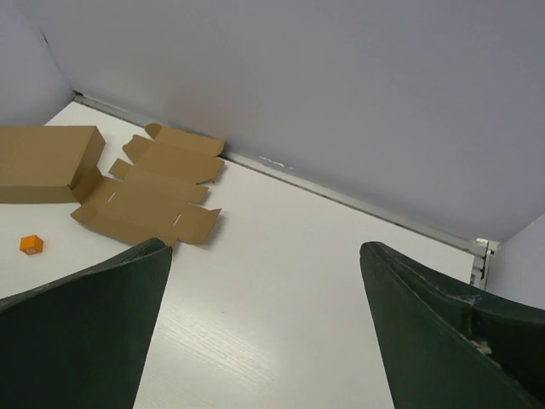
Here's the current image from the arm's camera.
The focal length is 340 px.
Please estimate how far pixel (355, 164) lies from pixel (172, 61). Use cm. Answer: 44.1 cm
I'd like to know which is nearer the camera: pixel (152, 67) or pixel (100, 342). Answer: pixel (100, 342)
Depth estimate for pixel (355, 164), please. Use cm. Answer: 69.2 cm
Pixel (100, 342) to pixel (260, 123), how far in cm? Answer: 67.2 cm
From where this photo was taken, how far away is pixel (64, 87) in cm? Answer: 97.0 cm
